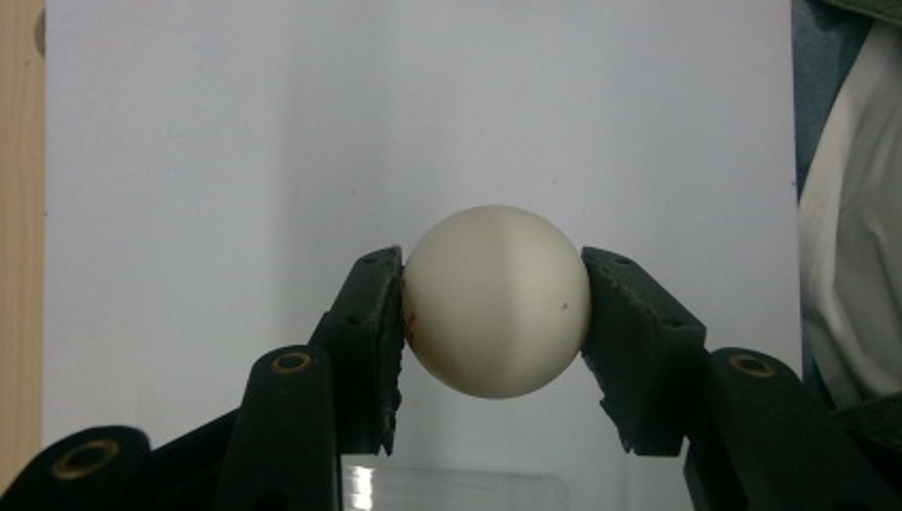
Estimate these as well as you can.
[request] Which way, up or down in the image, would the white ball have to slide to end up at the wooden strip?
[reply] Up.
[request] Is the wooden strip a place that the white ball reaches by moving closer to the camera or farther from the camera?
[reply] Farther.
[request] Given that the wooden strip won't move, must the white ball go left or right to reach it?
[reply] Left.
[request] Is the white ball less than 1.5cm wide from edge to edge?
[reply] No.
